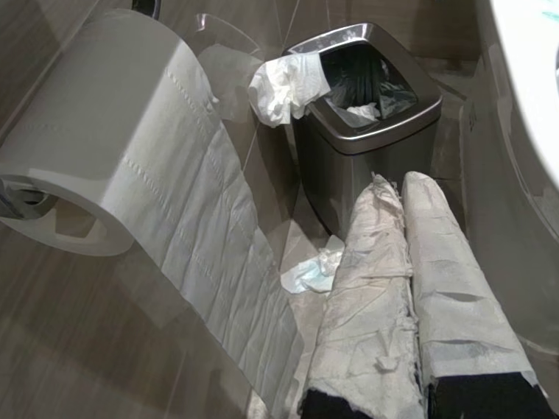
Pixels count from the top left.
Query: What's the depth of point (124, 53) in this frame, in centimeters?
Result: Roughly 24.2 centimetres
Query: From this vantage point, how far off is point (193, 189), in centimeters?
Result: Roughly 28.1 centimetres
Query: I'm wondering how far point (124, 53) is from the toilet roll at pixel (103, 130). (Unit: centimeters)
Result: Roughly 4.2 centimetres
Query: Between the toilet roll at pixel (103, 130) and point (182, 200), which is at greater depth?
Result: Point (182, 200)
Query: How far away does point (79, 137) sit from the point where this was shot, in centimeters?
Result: Roughly 22.3 centimetres
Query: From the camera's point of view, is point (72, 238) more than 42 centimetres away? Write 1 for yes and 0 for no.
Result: 0
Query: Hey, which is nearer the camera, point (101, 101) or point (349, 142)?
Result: Point (101, 101)
